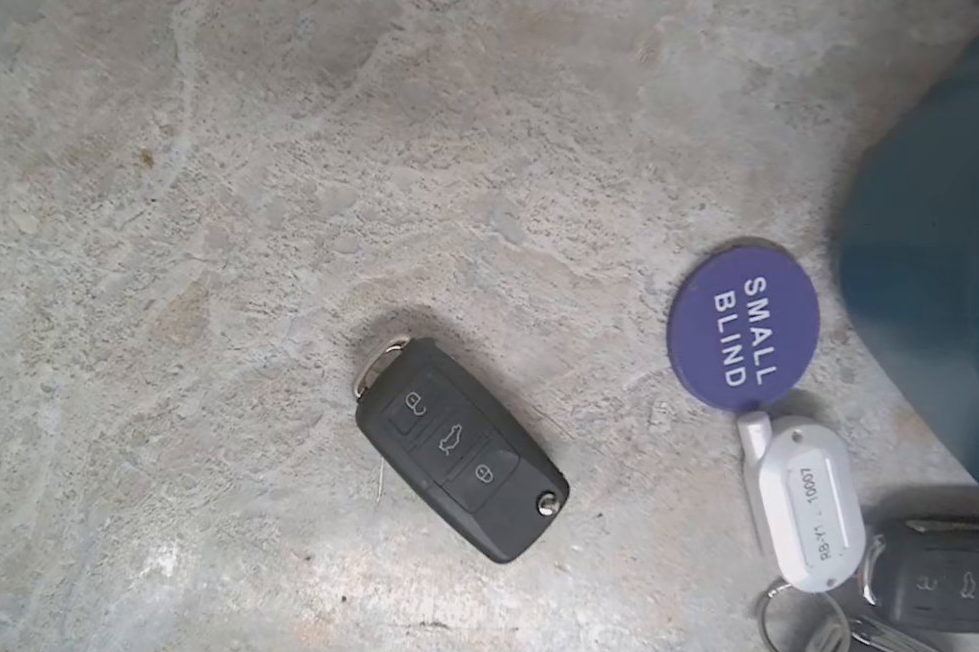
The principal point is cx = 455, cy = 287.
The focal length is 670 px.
**Question:** where is the black car key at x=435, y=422 relative to the camera? answer as x, y, z in m, using x right, y down, z forward.
**Answer:** 0.000, 0.026, 0.182

